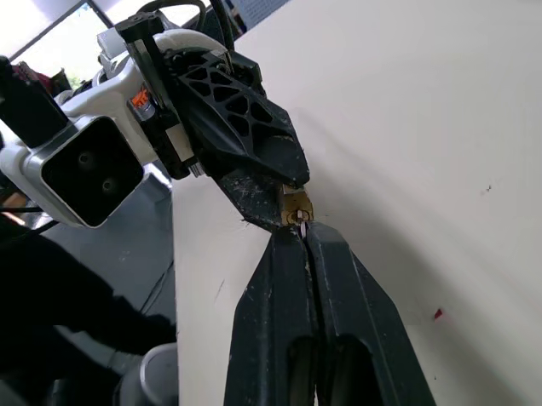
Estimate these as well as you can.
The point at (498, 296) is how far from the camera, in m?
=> 0.149 metres
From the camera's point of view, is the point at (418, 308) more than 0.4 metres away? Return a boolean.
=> False
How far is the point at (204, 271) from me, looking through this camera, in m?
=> 0.271 metres
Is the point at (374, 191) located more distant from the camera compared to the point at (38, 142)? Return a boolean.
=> True
